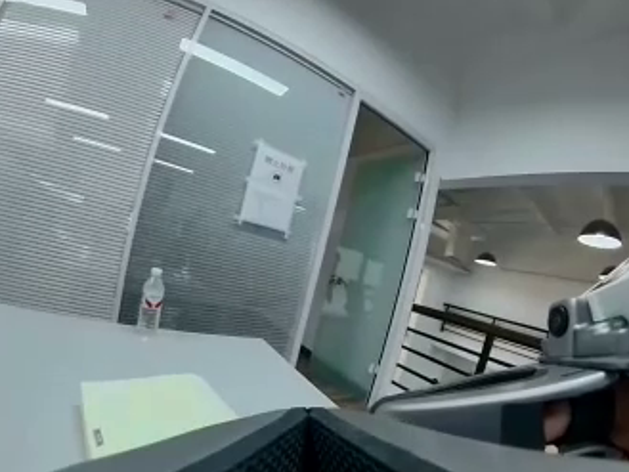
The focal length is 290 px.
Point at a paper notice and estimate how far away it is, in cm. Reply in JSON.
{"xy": [270, 188], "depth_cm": 158.2}
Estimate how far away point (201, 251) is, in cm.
143.9
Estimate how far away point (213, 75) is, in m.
1.310
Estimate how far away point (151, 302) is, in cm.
80.0
